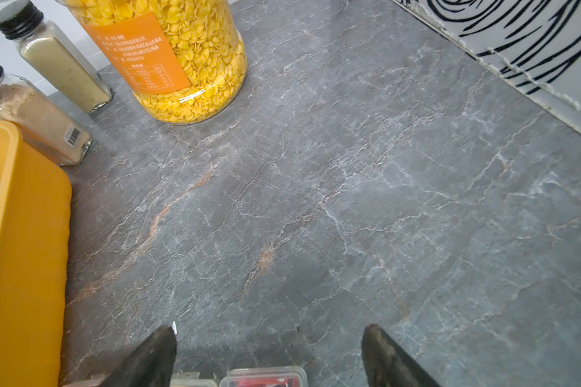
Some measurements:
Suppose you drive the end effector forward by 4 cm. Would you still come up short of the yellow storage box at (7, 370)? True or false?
false
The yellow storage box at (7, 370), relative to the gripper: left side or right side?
left
